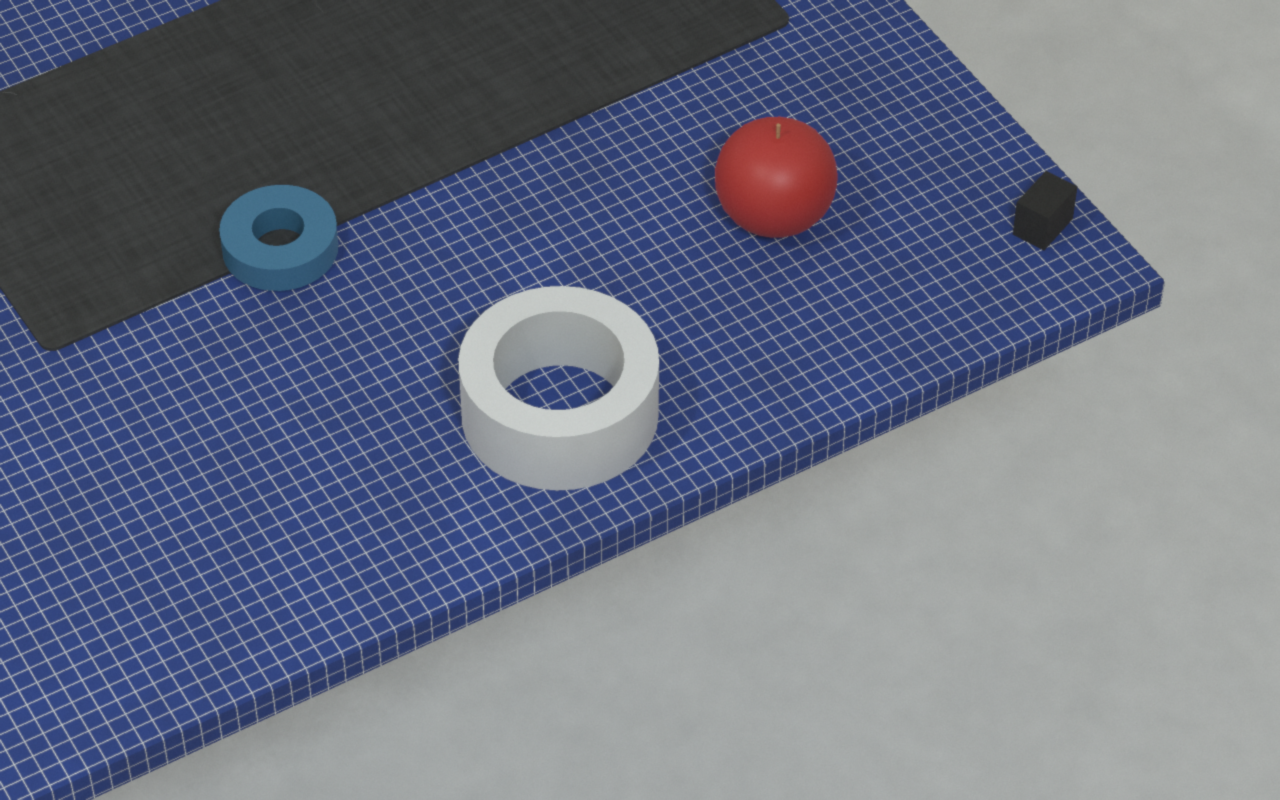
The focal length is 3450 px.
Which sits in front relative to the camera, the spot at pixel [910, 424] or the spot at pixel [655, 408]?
spot at pixel [655, 408]
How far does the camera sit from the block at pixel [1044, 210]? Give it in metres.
2.10
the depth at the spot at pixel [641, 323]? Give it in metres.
2.01
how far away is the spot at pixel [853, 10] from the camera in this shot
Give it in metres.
2.26
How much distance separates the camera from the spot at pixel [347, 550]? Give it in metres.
1.96
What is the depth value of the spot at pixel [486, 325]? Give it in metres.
2.01
